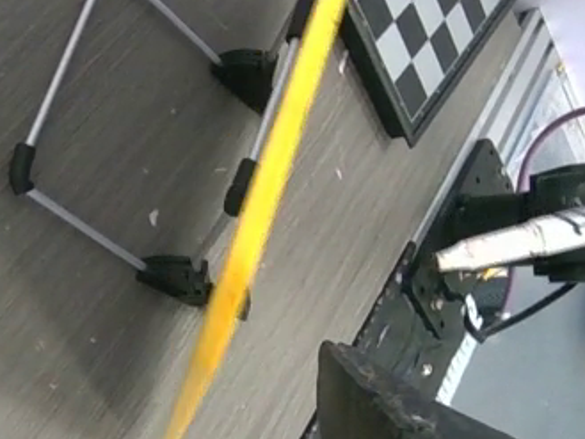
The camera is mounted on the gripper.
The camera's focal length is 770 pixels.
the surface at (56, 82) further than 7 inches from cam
Yes.
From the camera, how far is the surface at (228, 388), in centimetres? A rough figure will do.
That's 48 centimetres.
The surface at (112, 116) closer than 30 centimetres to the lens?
No.
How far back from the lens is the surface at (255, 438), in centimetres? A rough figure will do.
Looks like 49 centimetres.
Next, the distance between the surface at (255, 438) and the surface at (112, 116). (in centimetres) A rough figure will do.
Close to 22 centimetres.
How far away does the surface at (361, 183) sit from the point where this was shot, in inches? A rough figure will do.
That's 24 inches.
